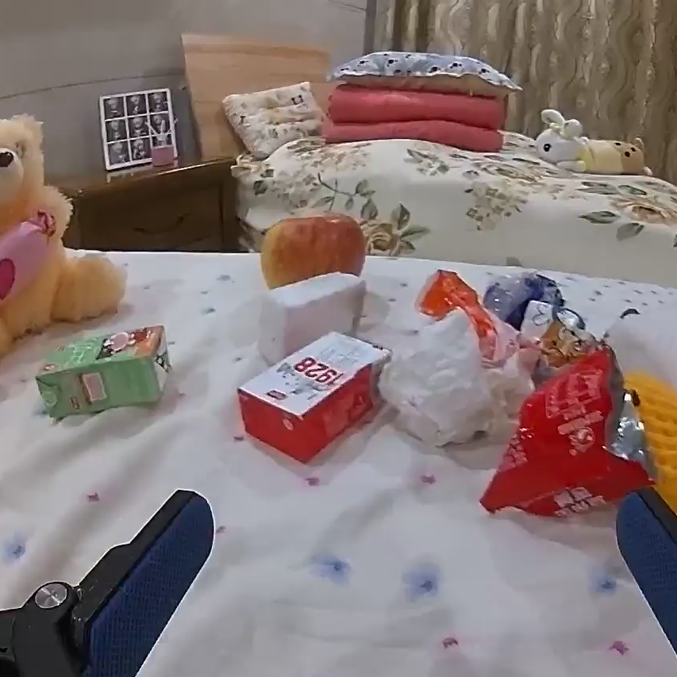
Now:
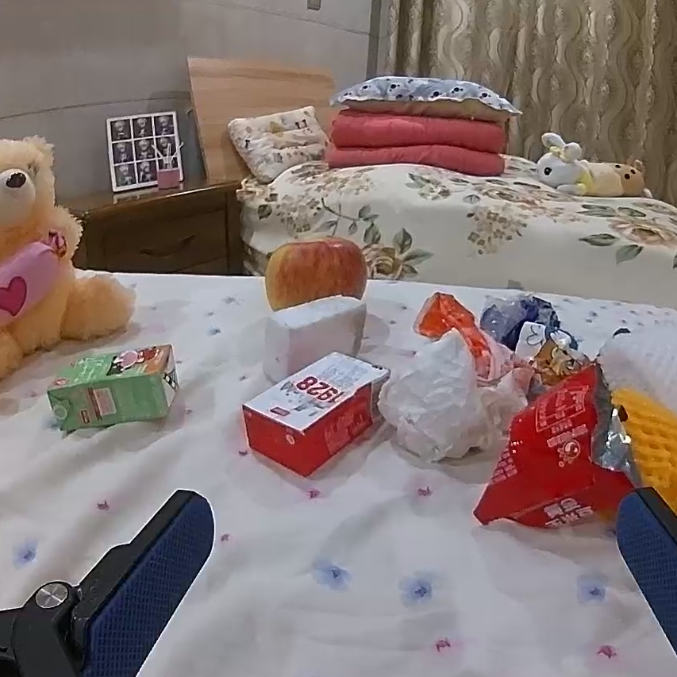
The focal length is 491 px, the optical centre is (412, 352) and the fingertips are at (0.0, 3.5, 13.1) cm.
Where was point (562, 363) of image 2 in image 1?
[569, 344]
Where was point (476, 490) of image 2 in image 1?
[483, 477]
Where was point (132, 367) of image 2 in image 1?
[122, 349]
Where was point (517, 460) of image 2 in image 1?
[527, 447]
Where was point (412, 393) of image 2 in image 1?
[415, 375]
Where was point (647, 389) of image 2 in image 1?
[658, 373]
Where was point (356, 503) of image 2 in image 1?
[358, 491]
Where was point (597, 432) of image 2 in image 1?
[610, 419]
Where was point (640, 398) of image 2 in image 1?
[652, 383]
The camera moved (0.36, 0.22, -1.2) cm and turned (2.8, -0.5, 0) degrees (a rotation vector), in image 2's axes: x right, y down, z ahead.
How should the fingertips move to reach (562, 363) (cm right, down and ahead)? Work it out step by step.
Same point in image 1: (569, 344)
Lens distortion: small
Without the rotation = (569, 344) rotated by (-2.8, 0.5, 0) degrees = (574, 368)
Parallax in x = 574 - 562 = 12 px
Pixels from centre = 574 - 412 = 162 px
Depth = (focal length * move right - pixels from centre * move ahead) / parallax = (491 * 0.36 - 162 * (-1.2)) / 12 = (176.76 - (-194.4)) / 12 = 371.16 / 12 = 30.9 cm
Right of the camera ~ 9.8 cm
Down from the camera ~ 0.8 cm
From the fingertips = (right, down, depth) - fingertips = (9.8, 0.8, 30.9) - (0.0, 3.5, 13.1) = (9.8, -2.7, 17.8) cm
Between the fingers? no
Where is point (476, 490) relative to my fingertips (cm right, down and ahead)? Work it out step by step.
Same point in image 1: (483, 477)
Lens distortion: too large to triangulate
Depth by eye ~ 25.3 cm
Right of the camera ~ 3.4 cm
Down from the camera ~ 7.4 cm
From the fingertips = (right, down, depth) - fingertips = (3.4, 7.4, 25.3) - (0.0, 3.5, 13.1) = (3.4, 3.9, 12.2) cm
Between the fingers? no
